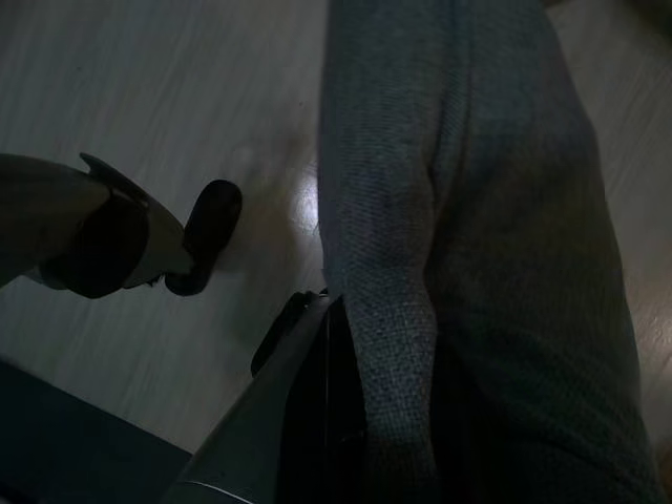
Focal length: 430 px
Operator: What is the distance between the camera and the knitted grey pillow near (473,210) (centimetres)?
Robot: Approx. 11.4 cm.
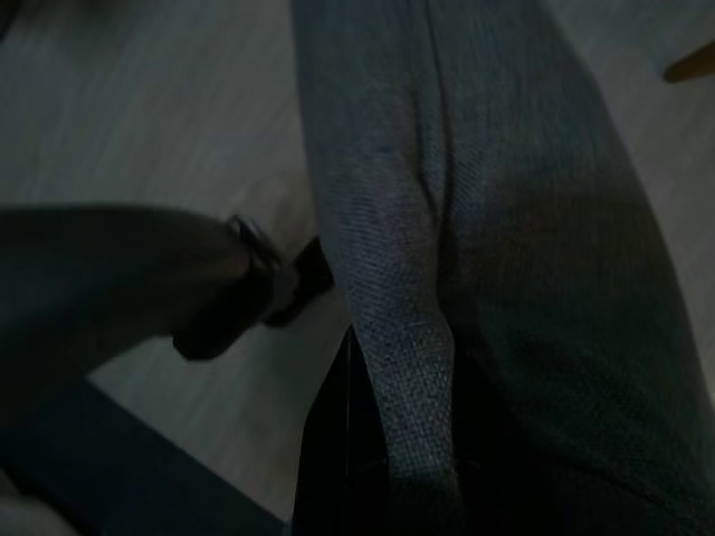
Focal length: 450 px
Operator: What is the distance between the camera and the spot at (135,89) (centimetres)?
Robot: Approx. 70.0 cm.
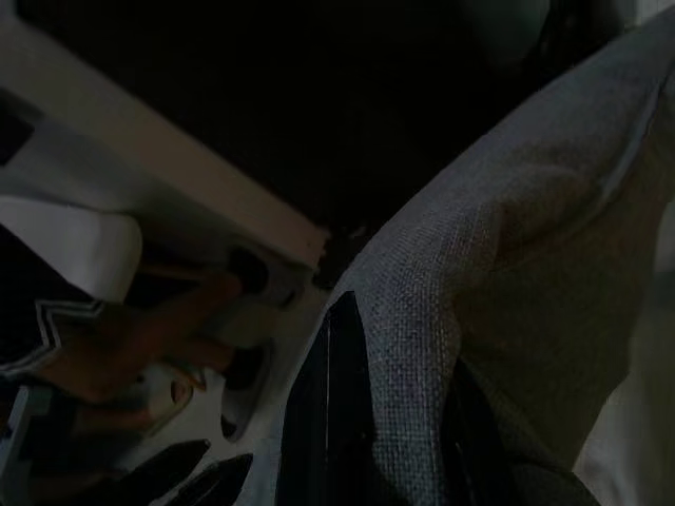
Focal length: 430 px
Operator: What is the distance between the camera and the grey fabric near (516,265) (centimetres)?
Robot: Approx. 11.6 cm.
